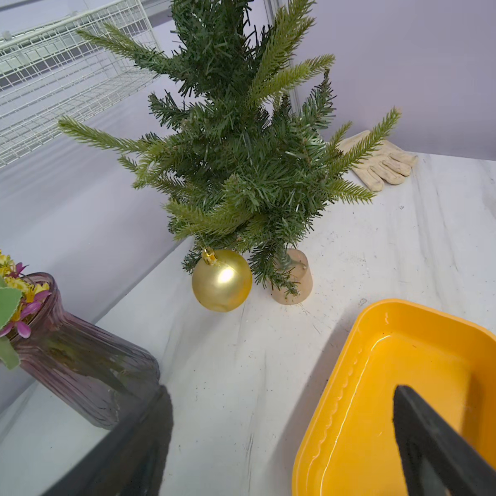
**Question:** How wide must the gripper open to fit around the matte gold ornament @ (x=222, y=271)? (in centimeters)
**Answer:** roughly 5.5 centimeters

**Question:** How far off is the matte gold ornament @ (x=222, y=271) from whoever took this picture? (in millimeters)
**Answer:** roughly 253 millimeters

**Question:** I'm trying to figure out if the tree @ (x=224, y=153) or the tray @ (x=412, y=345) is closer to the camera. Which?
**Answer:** the tree

